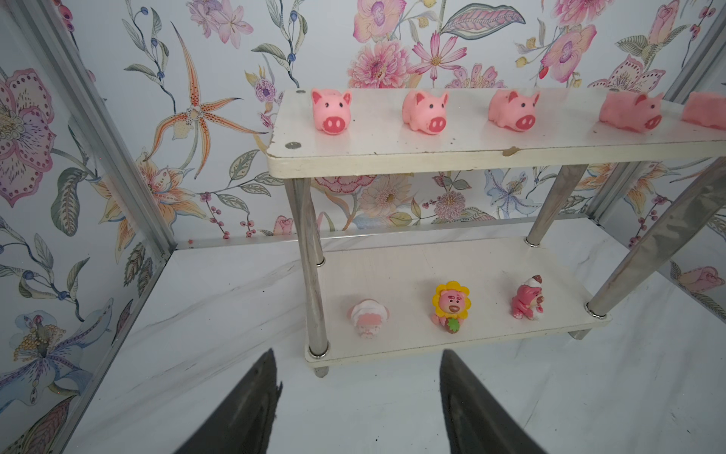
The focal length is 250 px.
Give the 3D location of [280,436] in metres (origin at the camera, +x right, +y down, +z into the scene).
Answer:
(-0.106, 0.270, 0.340)

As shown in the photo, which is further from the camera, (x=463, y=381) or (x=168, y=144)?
(x=168, y=144)

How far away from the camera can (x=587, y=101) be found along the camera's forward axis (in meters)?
0.320

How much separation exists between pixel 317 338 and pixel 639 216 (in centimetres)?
89.0

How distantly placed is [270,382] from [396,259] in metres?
0.425

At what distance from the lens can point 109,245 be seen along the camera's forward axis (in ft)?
1.567

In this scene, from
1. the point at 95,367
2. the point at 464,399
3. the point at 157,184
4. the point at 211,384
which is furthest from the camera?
the point at 157,184

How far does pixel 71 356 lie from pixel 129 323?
0.359ft

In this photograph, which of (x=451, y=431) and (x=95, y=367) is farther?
(x=95, y=367)

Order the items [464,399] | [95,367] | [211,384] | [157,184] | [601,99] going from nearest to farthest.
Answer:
[464,399] → [601,99] → [211,384] → [95,367] → [157,184]

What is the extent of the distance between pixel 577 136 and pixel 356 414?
406 mm

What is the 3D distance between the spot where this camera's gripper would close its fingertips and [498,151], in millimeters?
179

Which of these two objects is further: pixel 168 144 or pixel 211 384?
pixel 168 144

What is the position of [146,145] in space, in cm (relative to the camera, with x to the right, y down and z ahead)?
(-41.6, -13.7, 49.6)

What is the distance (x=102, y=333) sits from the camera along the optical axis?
0.454m

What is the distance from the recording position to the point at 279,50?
0.444m

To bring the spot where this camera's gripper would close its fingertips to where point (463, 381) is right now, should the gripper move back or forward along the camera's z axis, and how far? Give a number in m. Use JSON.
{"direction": "back", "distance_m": 0.018}

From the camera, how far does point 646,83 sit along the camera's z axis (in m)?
0.577

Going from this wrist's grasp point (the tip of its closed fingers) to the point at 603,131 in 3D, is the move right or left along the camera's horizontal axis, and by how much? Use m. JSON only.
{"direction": "right", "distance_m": 0.225}

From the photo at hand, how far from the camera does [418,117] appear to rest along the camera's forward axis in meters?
0.212

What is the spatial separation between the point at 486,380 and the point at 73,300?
0.668 metres

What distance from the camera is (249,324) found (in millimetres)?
459

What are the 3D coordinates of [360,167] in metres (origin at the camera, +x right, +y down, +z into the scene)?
(0.001, -0.037, 0.188)

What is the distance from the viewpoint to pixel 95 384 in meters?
0.419

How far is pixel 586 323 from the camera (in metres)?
0.408

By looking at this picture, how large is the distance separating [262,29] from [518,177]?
0.682 m

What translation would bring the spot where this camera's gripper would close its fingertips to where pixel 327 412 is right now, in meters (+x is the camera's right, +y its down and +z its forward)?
(-0.046, 0.204, 0.267)
